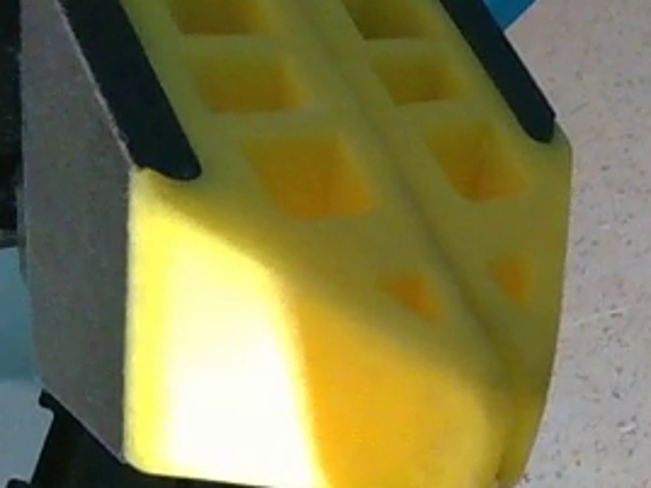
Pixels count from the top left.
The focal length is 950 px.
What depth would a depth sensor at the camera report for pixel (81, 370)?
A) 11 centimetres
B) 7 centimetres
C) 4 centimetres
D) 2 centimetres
A
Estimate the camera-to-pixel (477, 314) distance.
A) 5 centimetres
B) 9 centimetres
B
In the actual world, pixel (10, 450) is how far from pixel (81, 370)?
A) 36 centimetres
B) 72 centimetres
A
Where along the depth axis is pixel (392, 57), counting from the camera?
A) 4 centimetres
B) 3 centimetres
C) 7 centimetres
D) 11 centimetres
D
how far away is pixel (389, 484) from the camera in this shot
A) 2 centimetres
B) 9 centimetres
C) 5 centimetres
B
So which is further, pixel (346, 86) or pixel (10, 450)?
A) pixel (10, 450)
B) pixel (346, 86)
A
